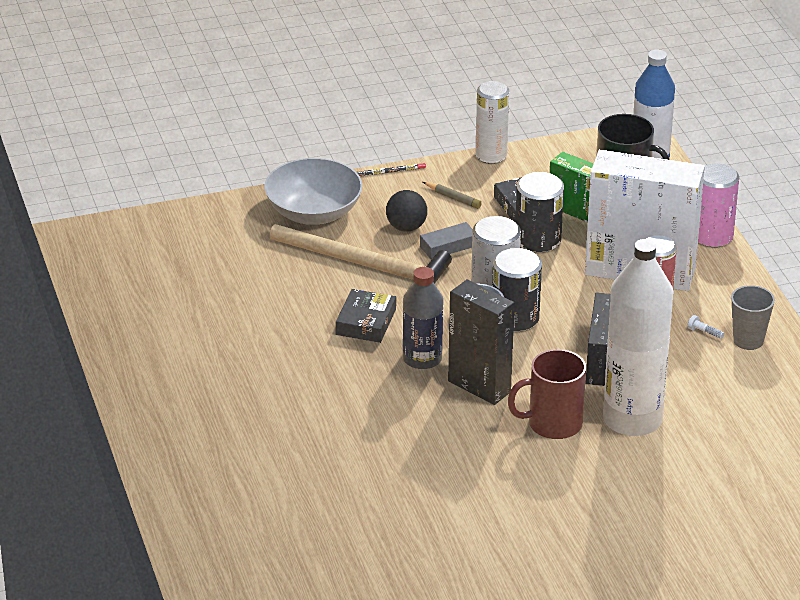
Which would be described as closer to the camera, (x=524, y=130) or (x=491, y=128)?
(x=491, y=128)

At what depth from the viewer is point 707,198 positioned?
14.190ft

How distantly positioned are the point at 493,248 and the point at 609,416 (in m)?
0.35

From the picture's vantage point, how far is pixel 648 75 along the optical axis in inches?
176.13

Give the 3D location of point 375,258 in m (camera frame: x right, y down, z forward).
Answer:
(-0.038, -0.065, 4.313)

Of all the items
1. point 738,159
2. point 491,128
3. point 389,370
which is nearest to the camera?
point 389,370

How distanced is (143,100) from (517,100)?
85.7cm

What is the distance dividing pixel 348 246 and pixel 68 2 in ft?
8.25

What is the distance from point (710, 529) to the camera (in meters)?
3.85

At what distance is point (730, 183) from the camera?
4.31 m

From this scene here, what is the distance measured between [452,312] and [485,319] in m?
0.06

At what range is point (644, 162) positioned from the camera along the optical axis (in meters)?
4.22

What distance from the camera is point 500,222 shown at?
424.3 centimetres

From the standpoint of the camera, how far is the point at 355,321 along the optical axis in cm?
418.0

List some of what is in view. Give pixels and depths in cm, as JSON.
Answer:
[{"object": "bottle", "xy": [656, 99], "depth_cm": 447.8}]

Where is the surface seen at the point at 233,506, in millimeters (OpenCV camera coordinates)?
(-234, 291, 3883)

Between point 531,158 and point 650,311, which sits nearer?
point 650,311

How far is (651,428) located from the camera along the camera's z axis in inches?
157.93
